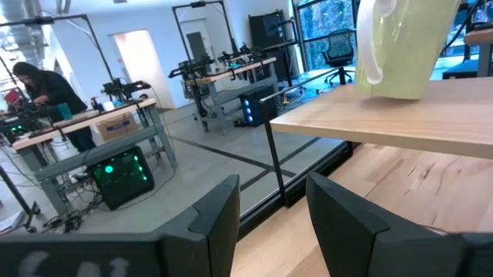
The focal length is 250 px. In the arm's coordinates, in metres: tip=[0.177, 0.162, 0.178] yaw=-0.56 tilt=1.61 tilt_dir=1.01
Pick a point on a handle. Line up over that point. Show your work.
Handle: at (365, 45)
Going straight down, the gripper lands: below the picture
Error right in the picture: about 0.129 m
Error up in the picture: about 0.197 m
Picture right, in the arm's axes = (cos(yaw), sin(yaw)) = (cos(-0.56), sin(-0.56)) = (0.847, -0.531)
Picture up, in the arm's axes = (-sin(yaw), cos(yaw)) = (0.531, 0.847)
Move = error right * picture right + error up * picture up = 0.129 * (0.847, -0.531) + 0.197 * (0.531, 0.847) = (0.214, 0.098) m
New position = tip + move = (0.177, 0.162) + (0.214, 0.098) = (0.391, 0.260) m
Length of the move = sqrt(0.214^2 + 0.098^2) = 0.235 m
Already lined up (within 0.02 m)? 0.235 >= 0.02, so no
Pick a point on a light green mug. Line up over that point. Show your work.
Light green mug: at (403, 28)
Going straight down, the gripper lands: below the picture
Error right in the picture: about 0.163 m
Error up in the picture: about 0.182 m
Picture right, in the arm's axes = (cos(yaw), sin(yaw)) = (cos(-0.56), sin(-0.56)) = (0.847, -0.531)
Picture up, in the arm's axes = (-sin(yaw), cos(yaw)) = (0.531, 0.847)
Move = error right * picture right + error up * picture up = 0.163 * (0.847, -0.531) + 0.182 * (0.531, 0.847) = (0.235, 0.068) m
New position = tip + move = (0.177, 0.162) + (0.235, 0.068) = (0.412, 0.230) m
Length of the move = sqrt(0.235^2 + 0.068^2) = 0.245 m
Already lined up (within 0.02 m)? 0.245 >= 0.02, so no
